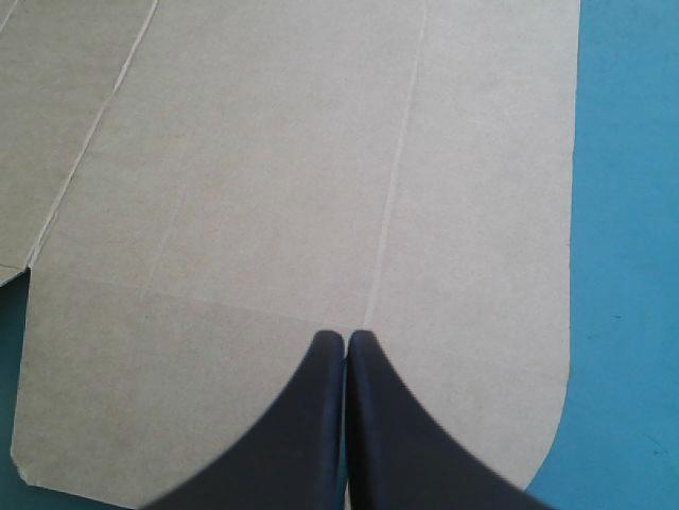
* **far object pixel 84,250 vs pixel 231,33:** pixel 231,33
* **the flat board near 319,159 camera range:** 30.7cm
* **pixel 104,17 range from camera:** 35.2cm
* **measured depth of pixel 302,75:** 33.3cm
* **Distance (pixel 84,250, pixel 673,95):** 35.5cm
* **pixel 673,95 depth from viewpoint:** 32.1cm
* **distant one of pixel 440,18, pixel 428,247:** pixel 440,18
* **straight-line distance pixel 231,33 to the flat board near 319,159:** 11.3cm
